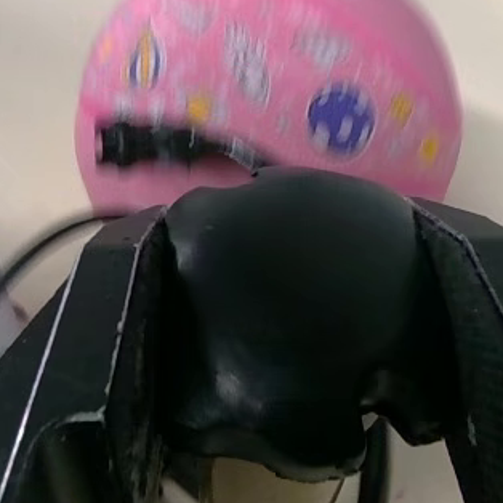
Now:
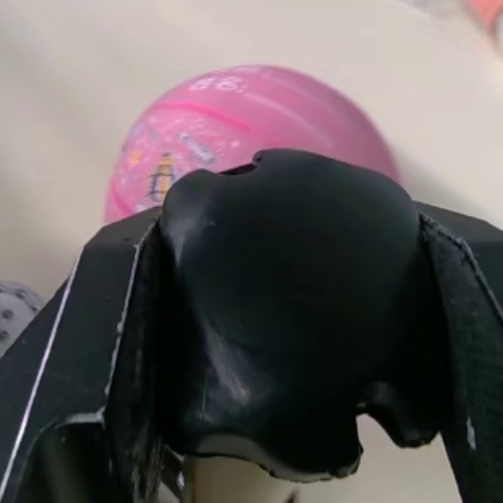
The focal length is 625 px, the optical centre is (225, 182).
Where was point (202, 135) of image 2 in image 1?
[190, 3]
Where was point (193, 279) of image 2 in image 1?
on the gripper
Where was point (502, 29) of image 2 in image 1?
out of view
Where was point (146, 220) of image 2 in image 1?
on the gripper
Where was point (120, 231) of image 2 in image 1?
on the gripper
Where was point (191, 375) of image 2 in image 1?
on the gripper
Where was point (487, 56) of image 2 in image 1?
out of view
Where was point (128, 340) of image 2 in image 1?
on the gripper
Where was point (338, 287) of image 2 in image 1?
on the gripper
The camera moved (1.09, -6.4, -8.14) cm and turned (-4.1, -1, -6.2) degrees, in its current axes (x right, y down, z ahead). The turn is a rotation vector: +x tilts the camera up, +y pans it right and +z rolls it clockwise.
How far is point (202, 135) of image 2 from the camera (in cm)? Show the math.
Same point in image 1: (190, 3)
Lens distortion: small
With the camera's turn undone = (190, 3) rotated by (4.1, 1, 6.2) degrees = (223, -49)
Shift in y = -49 - 135 = -184 px
Pixels from centre = -49 - 182 = -231 px
Depth = (focal length × move down - pixels from centre × move ahead) / shift = (625 × (-6.4) - (-231) × (-8.14)) / (-184) = (-4000 - 1880.34) / (-184) = -5880.34 / (-184) = 32.0 cm
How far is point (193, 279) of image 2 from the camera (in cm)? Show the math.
Same point in image 1: it moves with the camera, so can't triangulate
Estimated depth ≈ 7.5 cm
